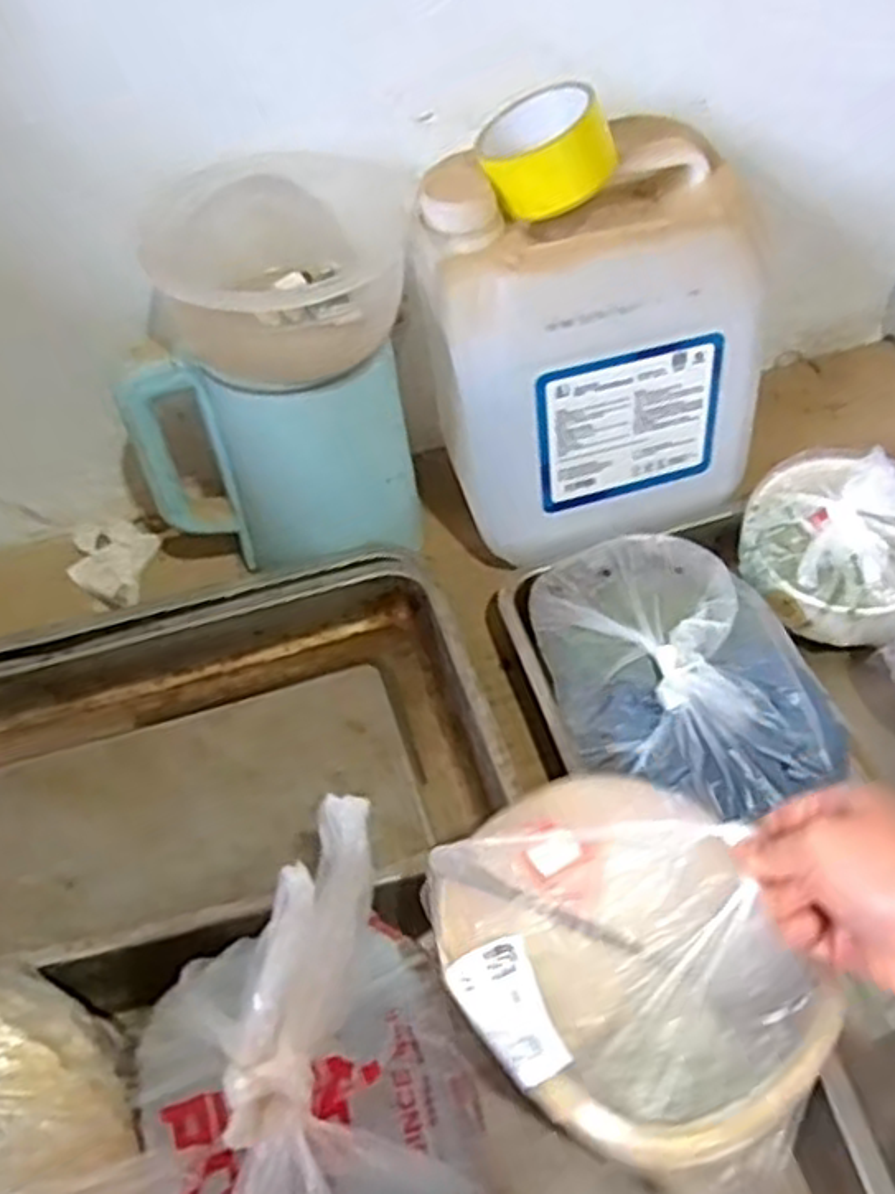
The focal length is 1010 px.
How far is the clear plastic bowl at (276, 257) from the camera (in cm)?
68.9
